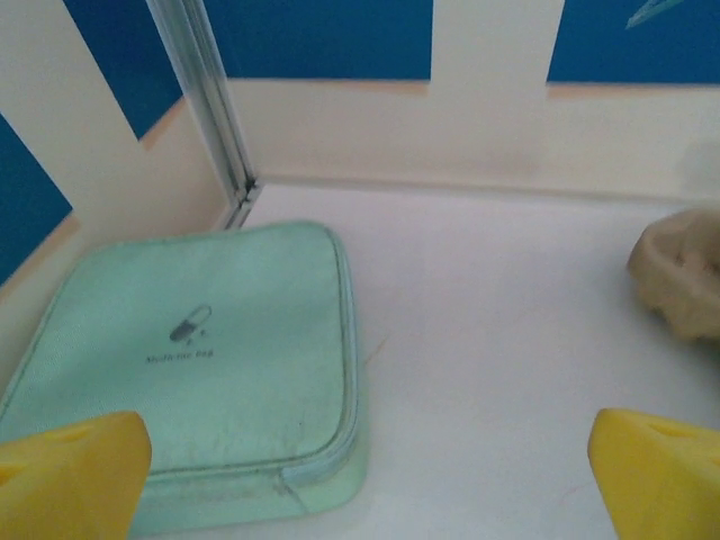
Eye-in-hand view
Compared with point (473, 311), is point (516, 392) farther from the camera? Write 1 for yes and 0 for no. 0
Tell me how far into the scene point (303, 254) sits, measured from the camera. 39 cm.
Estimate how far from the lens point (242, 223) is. 58 cm.
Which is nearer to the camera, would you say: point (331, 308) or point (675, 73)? Point (331, 308).
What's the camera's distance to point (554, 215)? 52 cm.
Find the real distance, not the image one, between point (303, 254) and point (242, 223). 22 cm.
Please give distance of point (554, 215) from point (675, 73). 18 cm.
